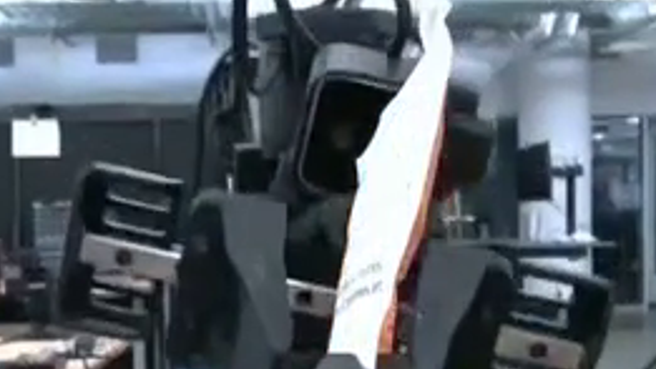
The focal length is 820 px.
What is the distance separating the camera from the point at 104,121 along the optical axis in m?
4.639

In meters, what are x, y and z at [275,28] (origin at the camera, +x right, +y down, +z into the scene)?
(-0.022, -0.063, 0.338)

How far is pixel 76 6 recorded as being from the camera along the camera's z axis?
15.787ft

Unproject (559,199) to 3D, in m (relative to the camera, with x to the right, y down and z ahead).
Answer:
(1.214, 0.088, 4.356)

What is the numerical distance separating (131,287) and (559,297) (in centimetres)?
14.4

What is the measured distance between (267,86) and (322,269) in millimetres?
96

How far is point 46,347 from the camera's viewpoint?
2.049m

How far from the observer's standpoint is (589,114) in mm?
4830

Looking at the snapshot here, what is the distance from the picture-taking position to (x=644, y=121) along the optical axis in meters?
4.931

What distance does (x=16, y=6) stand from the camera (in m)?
4.745

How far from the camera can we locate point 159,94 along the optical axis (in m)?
4.805

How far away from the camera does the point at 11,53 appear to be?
15.517ft

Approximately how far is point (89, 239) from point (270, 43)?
11.9cm

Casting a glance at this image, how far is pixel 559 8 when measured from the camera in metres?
5.005

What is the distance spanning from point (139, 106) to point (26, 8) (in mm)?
878

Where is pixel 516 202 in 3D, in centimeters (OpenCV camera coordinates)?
(97.4, 9.9, 428.7)

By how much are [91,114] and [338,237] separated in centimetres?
458.1

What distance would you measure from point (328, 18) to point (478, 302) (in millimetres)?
141
